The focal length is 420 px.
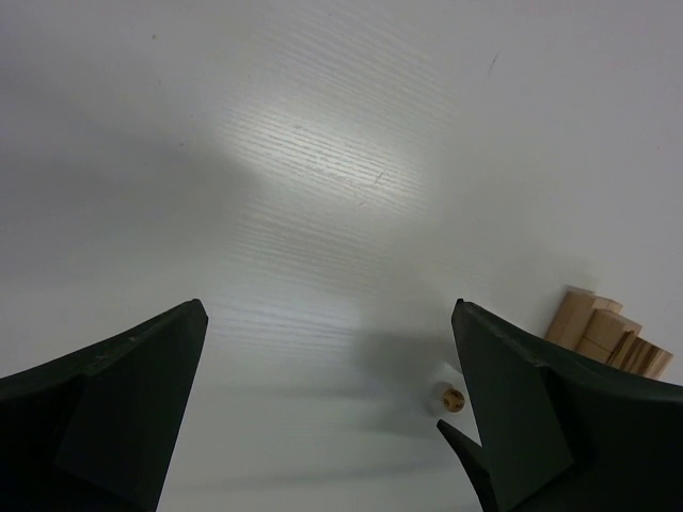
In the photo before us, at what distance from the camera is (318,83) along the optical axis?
0.797 feet

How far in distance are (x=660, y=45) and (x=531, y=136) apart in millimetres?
144

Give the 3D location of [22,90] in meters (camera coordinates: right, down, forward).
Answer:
(-0.147, -0.076, 0.189)

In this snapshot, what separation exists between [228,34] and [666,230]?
0.48m

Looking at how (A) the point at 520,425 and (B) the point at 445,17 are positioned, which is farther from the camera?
(B) the point at 445,17

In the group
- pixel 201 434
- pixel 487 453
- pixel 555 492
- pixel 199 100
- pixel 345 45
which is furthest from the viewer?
pixel 201 434

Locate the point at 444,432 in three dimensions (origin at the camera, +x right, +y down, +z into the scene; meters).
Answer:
(0.090, 0.161, 0.380)

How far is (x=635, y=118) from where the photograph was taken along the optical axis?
36.5 centimetres

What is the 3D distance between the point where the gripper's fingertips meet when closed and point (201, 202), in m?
0.13

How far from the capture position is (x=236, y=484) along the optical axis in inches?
12.79

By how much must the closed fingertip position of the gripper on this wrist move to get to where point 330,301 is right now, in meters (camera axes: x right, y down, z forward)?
(-0.004, 0.014, 0.151)

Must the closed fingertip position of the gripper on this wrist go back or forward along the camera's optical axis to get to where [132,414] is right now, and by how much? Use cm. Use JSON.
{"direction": "back", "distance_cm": 5.1}

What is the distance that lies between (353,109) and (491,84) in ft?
0.35

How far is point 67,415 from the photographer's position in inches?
3.00

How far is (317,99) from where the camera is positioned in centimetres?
24.6

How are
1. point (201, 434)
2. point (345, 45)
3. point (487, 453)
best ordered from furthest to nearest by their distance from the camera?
point (201, 434) → point (345, 45) → point (487, 453)

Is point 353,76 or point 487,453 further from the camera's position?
point 353,76

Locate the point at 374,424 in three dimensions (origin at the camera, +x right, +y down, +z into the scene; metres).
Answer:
(0.025, 0.147, 0.365)

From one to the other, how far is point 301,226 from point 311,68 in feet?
0.31

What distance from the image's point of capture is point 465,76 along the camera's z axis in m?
0.28

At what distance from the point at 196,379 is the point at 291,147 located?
16.4cm

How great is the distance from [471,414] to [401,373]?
116 mm

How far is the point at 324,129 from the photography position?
25.4 cm

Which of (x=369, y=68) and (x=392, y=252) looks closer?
(x=369, y=68)

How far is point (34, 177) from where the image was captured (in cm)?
20.2

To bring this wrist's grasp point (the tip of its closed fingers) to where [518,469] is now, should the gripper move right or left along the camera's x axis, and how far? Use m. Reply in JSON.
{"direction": "right", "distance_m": 0.045}

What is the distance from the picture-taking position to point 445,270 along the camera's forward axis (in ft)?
1.10
